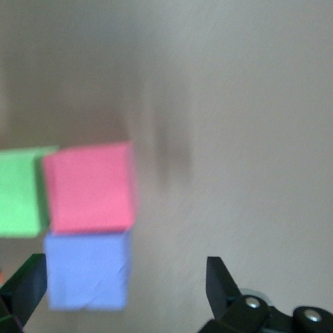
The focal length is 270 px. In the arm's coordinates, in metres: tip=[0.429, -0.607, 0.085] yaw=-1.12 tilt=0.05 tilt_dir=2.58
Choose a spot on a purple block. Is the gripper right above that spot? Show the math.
Purple block: at (88, 269)
Going straight down, the gripper lands at: (137, 221)
Gap right in the picture ≈ -0.031 m
Gap up in the picture ≈ -0.014 m
Picture right, in the arm's axes = (cos(yaw), sin(yaw)) = (cos(-1.12), sin(-1.12)) = (0.436, -0.900)
Picture up, in the arm's axes = (-sin(yaw), cos(yaw)) = (0.900, 0.436)
Move = gap right × picture right + gap up × picture up = -0.031 × (0.436, -0.900) + (-0.014) × (0.900, 0.436) = (-0.026, 0.022) m
Goal = tip + move = (0.429, -0.607) + (-0.026, 0.022) = (0.403, -0.585) m
Distance to move = √((-0.026)² + 0.022²) = 0.034 m
Lined up (within 0.02 m)? 0.034 ≥ 0.02, so no
